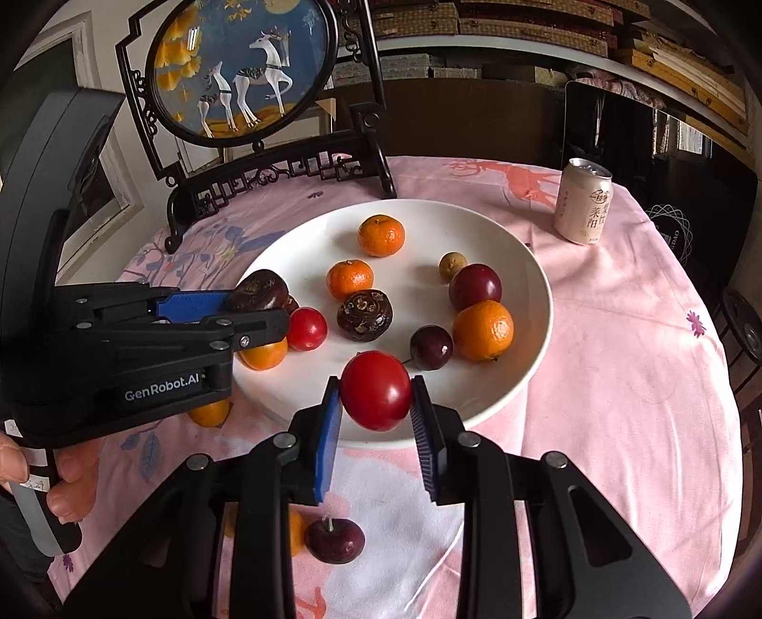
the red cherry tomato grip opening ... 2.7 cm
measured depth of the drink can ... 23.7 cm
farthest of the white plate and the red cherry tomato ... The white plate
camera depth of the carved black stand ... 41.5 cm
